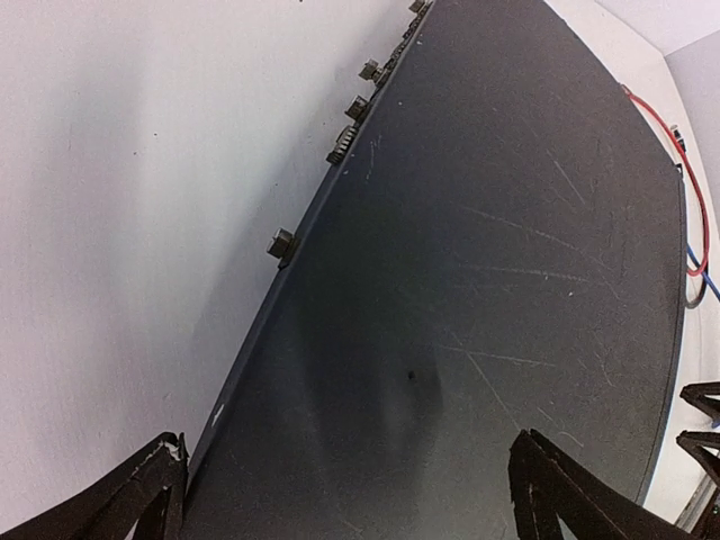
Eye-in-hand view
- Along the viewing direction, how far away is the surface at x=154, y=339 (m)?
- Approximately 0.128 meters
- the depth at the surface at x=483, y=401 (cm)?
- Approximately 13.0 centimeters
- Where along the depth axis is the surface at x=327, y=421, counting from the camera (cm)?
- Approximately 10.8 centimeters
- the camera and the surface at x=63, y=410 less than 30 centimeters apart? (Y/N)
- Y
